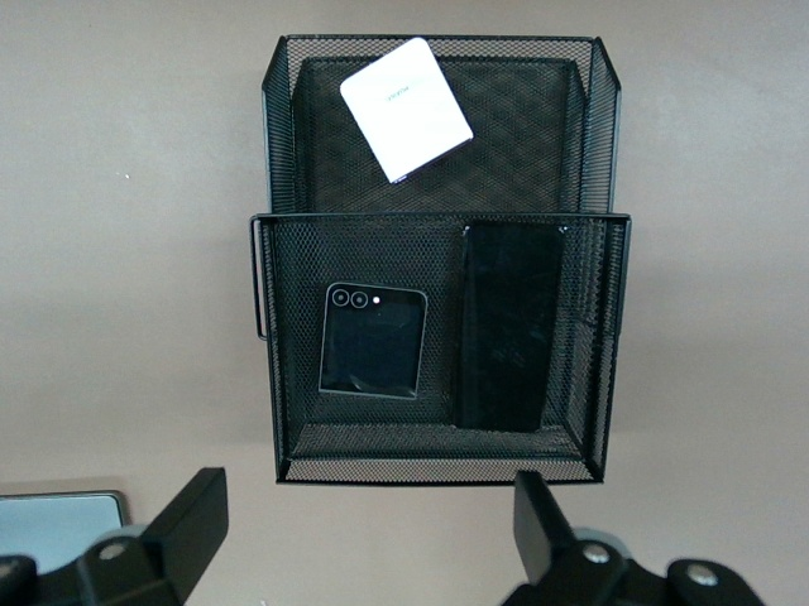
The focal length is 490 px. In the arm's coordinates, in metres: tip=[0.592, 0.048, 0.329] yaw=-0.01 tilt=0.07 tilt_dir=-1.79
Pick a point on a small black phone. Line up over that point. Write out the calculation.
Small black phone: at (373, 338)
Going straight down, the gripper lands at: (394, 337)
Gap right in the image: about -0.015 m
Gap up in the image: about -0.001 m
Image right, in the arm's axes = (cos(yaw), sin(yaw)) = (cos(-0.01), sin(-0.01)) = (1.000, -0.010)
Image up, in the arm's axes = (-sin(yaw), cos(yaw)) = (0.010, 1.000)
Move = gap right * image right + gap up * image up = -0.015 * (1.000, -0.010) + (-0.001) * (0.010, 1.000) = (-0.015, -0.001) m
Goal = tip + move = (0.592, 0.048) + (-0.015, -0.001) = (0.577, 0.047) m
Length of the move = sqrt((-0.015)^2 + (-0.001)^2) = 0.015 m
Lined up before moving (within 0.02 m)? 0.015 < 0.02, so yes
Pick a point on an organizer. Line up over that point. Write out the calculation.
Organizer: at (606, 254)
Going straight down, the gripper lands at: (394, 337)
Gap right in the image: about 0.152 m
Gap up in the image: about 0.059 m
Image right, in the arm's axes = (cos(yaw), sin(yaw)) = (cos(-0.01), sin(-0.01)) = (1.000, -0.010)
Image up, in the arm's axes = (-sin(yaw), cos(yaw)) = (0.010, 1.000)
Move = gap right * image right + gap up * image up = 0.152 * (1.000, -0.010) + 0.059 * (0.010, 1.000) = (0.153, 0.057) m
Goal = tip + move = (0.592, 0.048) + (0.153, 0.057) = (0.745, 0.105) m
Length of the move = sqrt(0.153^2 + 0.057^2) = 0.163 m
Lined up before moving (within 0.02 m)? 0.163 >= 0.02, so no
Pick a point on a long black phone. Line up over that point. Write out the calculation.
Long black phone: at (510, 326)
Going straight down, the gripper lands at: (394, 337)
Gap right in the image: about 0.083 m
Gap up in the image: about 0.008 m
Image right, in the arm's axes = (cos(yaw), sin(yaw)) = (cos(-0.01), sin(-0.01)) = (1.000, -0.010)
Image up, in the arm's axes = (-sin(yaw), cos(yaw)) = (0.010, 1.000)
Move = gap right * image right + gap up * image up = 0.083 * (1.000, -0.010) + 0.008 * (0.010, 1.000) = (0.083, 0.007) m
Goal = tip + move = (0.592, 0.048) + (0.083, 0.007) = (0.675, 0.055) m
Length of the move = sqrt(0.083^2 + 0.007^2) = 0.083 m
Lined up before moving (within 0.02 m)? 0.083 >= 0.02, so no
